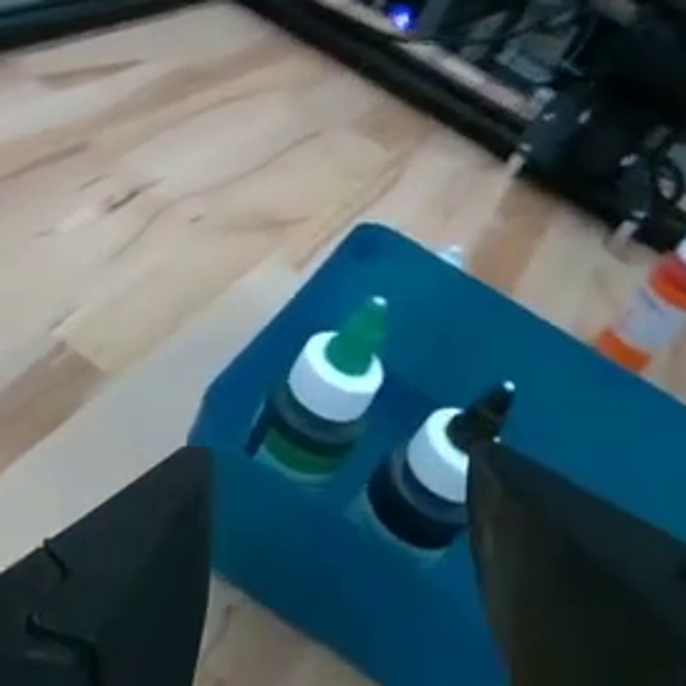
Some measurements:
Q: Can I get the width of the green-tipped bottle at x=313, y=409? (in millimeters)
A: roughly 27 mm
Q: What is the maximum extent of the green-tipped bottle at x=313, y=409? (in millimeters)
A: roughly 65 mm
